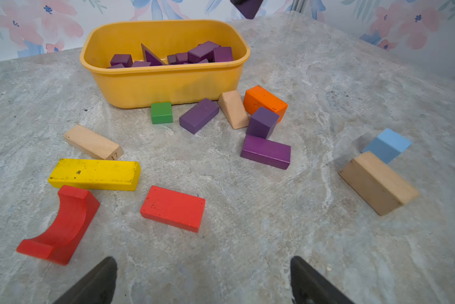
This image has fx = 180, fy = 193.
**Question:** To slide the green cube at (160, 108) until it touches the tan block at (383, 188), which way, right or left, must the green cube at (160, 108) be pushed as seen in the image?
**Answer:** Right.

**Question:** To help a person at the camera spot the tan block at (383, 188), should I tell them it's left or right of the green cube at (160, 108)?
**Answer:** Right.

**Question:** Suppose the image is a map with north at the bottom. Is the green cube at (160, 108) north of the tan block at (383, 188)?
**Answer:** No.

